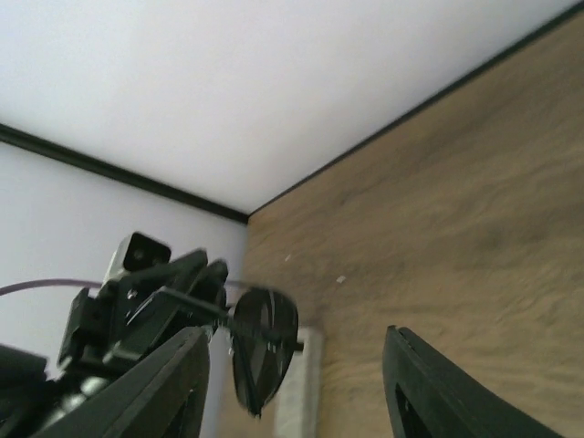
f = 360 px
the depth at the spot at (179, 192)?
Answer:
932 mm.
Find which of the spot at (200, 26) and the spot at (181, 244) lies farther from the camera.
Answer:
The spot at (181, 244).
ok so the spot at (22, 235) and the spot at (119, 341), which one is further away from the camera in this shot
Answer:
The spot at (22, 235).
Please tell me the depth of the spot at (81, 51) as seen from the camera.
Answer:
550 mm.
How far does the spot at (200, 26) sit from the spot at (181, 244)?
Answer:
562 mm.
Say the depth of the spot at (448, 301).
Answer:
412 mm.
